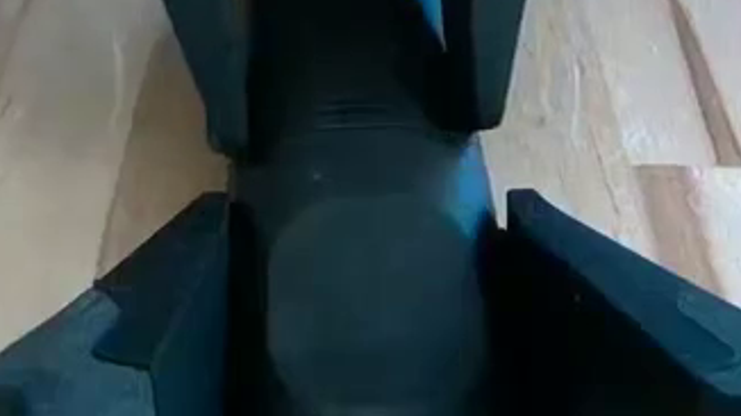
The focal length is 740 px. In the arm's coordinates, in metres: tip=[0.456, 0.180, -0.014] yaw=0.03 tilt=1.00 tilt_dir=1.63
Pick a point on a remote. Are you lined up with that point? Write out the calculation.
Remote: at (342, 35)
Going straight down, the gripper lands at: (384, 228)
Error right in the image ≈ -0.006 m
Error up in the image ≈ 0.026 m
Image right, in the arm's axes = (cos(yaw), sin(yaw)) = (cos(0.03), sin(0.03)) = (1.000, 0.030)
Image up, in the arm's axes = (-sin(yaw), cos(yaw)) = (-0.030, 1.000)
Move = error right * image right + error up * image up = -0.006 * (1.000, 0.030) + 0.026 * (-0.030, 1.000) = (-0.007, 0.026) m
New position = tip + move = (0.456, 0.180) + (-0.007, 0.026) = (0.449, 0.206) m
Distance to move = sqrt((-0.007)^2 + 0.026^2) = 0.027 m
Lined up (within 0.02 m)? 0.027 >= 0.02, so no
